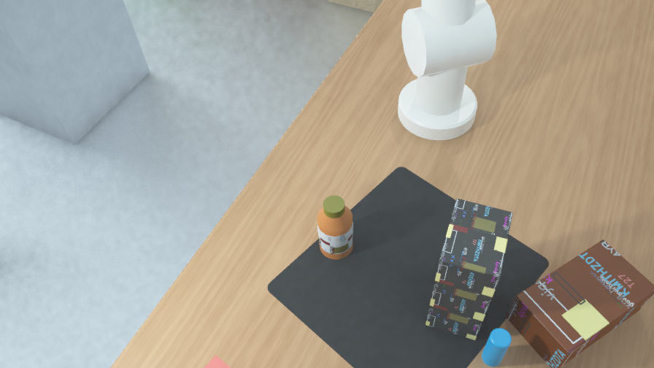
**Question:** Is it the case that the surface at x=448, y=104 lies farther from the camera than the surface at x=564, y=352?
a) Yes b) No
**Answer:** a) Yes

**Question:** Which one is less deep in the scene, the surface at x=453, y=121 or the cylinder @ x=496, y=347?
a) the cylinder @ x=496, y=347 b) the surface at x=453, y=121
**Answer:** a) the cylinder @ x=496, y=347

**Question:** is the camera less than 300 mm away from the box @ x=579, y=304
a) Yes b) No
**Answer:** b) No

**Question:** Estimate how far from the lens the bottle @ x=335, y=228 is.
a) 1600 mm b) 778 mm
**Answer:** b) 778 mm

